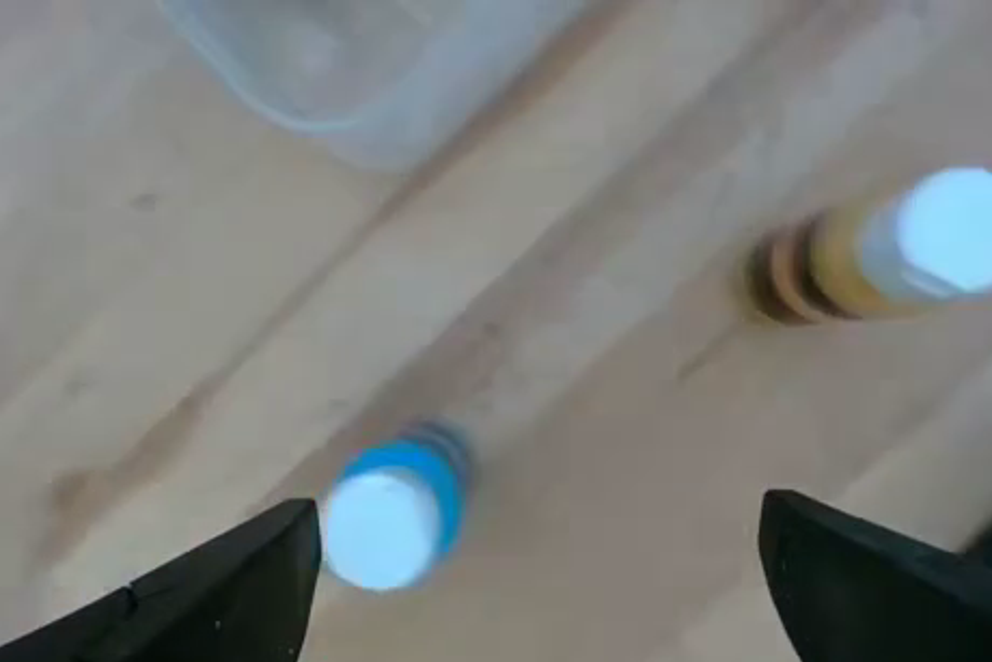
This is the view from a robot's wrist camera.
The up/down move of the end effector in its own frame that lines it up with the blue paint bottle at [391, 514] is 2 centimetres down.
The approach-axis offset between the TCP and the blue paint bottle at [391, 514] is 4 centimetres.
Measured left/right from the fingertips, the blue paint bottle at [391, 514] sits 3 centimetres left.
